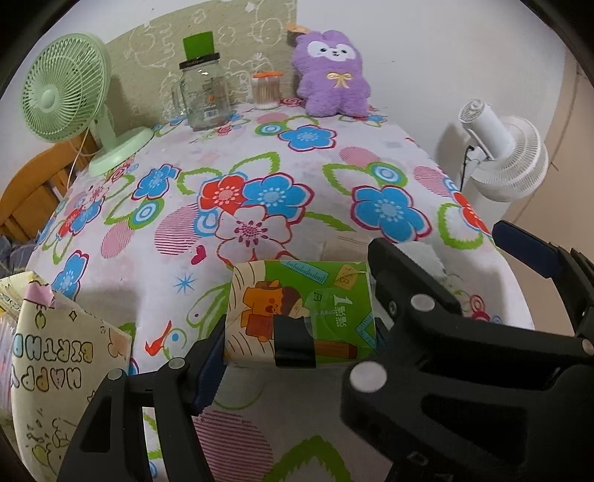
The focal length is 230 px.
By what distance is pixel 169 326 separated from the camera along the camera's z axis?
14.1 centimetres

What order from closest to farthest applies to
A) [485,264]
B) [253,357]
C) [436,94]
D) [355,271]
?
[253,357] → [355,271] → [485,264] → [436,94]

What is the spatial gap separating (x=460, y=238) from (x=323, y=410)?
0.635ft

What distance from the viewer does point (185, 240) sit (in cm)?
18.5

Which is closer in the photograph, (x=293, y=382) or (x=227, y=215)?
(x=293, y=382)

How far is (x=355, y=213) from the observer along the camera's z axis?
0.200 metres

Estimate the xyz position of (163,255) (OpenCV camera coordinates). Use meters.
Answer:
(-0.120, -0.003, 0.178)

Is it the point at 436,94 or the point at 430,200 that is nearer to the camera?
the point at 430,200

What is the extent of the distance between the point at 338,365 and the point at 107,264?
0.762 ft

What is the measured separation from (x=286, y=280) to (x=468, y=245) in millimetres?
186

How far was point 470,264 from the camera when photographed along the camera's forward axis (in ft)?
0.546

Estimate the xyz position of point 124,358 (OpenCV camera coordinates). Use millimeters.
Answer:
(-123, 70, 114)

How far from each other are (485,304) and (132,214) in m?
0.373

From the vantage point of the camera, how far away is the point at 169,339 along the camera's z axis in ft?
0.446

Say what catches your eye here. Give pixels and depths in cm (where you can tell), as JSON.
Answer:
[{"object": "glass jar", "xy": [204, 92]}, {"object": "paper bag", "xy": [62, 356]}, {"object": "towel", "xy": [423, 255], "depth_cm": 15.0}, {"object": "small cotton swab tub", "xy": [266, 91], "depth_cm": 34.7}, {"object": "purple plush", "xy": [332, 70], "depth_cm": 29.2}, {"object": "tissue pack", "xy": [297, 307], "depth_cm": 10.6}]

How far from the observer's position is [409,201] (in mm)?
212

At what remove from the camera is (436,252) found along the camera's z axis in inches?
6.87

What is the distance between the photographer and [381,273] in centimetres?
8.1
